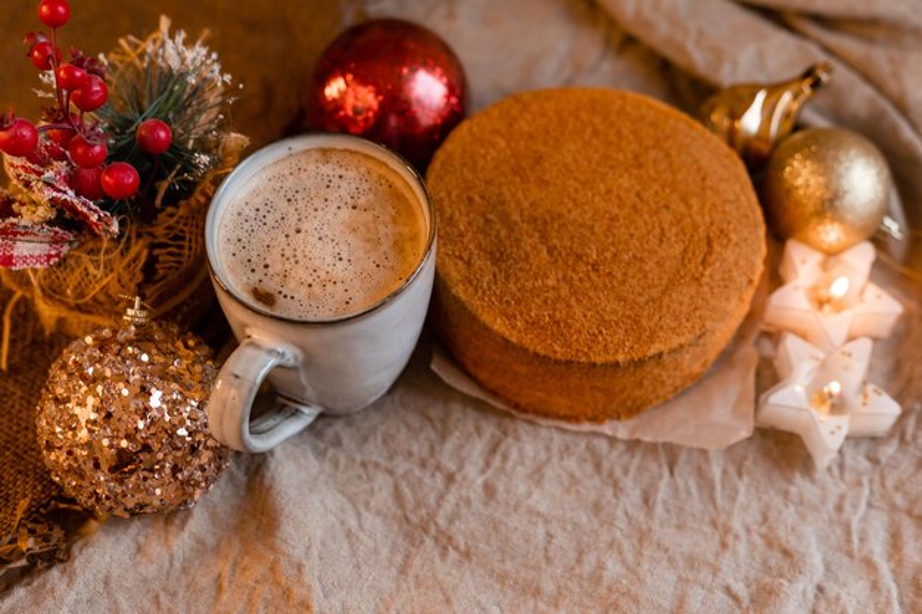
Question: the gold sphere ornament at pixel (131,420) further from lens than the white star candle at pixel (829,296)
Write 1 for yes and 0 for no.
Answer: 0

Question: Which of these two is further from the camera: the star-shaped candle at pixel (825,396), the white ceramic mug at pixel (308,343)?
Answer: the star-shaped candle

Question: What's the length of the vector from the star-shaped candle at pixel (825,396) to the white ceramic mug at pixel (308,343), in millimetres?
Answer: 221 millimetres

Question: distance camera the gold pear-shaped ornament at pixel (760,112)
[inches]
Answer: 24.3 inches

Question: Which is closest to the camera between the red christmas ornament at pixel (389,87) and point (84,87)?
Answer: point (84,87)

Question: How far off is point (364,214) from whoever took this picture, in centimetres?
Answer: 52.6 centimetres

